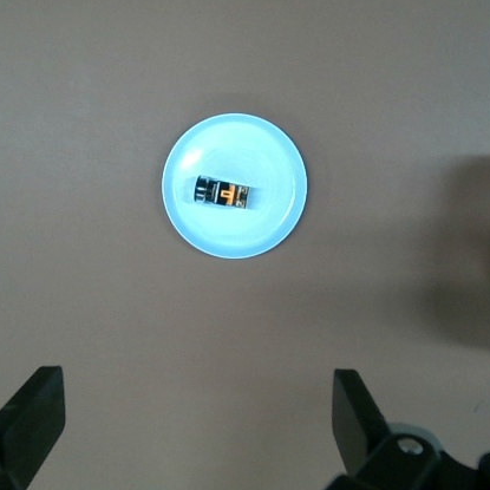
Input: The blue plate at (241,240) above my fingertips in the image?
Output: yes
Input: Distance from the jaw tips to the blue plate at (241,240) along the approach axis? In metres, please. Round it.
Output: 0.45
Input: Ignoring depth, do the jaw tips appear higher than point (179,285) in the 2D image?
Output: no
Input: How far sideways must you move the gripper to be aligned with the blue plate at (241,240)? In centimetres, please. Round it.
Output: right 3
